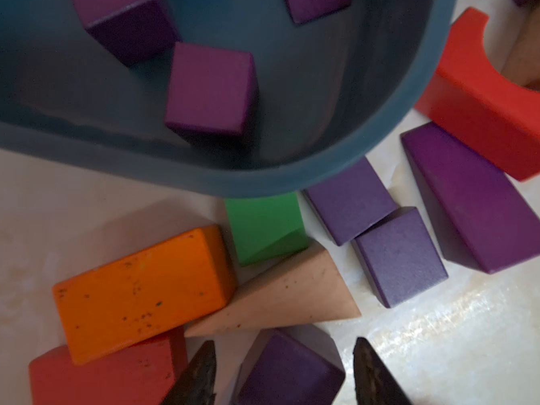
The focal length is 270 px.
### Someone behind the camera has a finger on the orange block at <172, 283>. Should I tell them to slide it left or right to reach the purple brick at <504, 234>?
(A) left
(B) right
(B)

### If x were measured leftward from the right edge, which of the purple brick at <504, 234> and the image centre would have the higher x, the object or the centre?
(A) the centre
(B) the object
(A)

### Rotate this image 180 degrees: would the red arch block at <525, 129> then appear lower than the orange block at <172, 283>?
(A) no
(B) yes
(B)

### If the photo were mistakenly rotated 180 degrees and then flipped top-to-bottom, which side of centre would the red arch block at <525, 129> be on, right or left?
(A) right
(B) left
(B)

